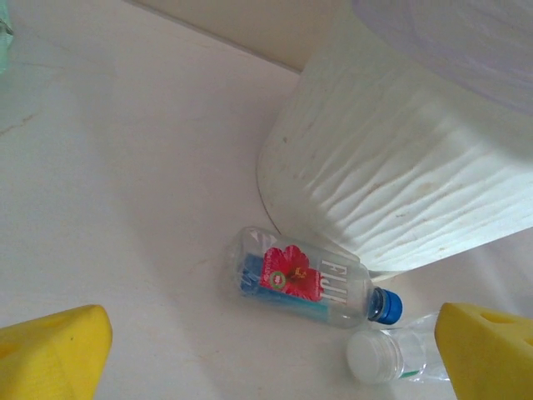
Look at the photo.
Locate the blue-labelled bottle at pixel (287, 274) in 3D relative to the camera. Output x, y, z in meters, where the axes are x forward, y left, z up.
(0.251, -0.016, -0.057)
